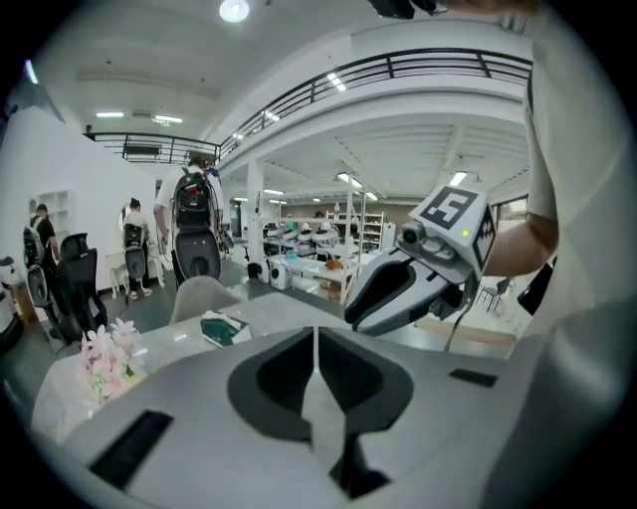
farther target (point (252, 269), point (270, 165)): point (270, 165)
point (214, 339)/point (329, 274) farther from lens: point (329, 274)
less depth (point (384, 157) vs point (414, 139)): point (414, 139)
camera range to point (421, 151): 2.16 meters
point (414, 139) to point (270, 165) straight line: 3.35 meters
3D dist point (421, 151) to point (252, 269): 4.01 meters
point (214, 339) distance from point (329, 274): 1.85 meters
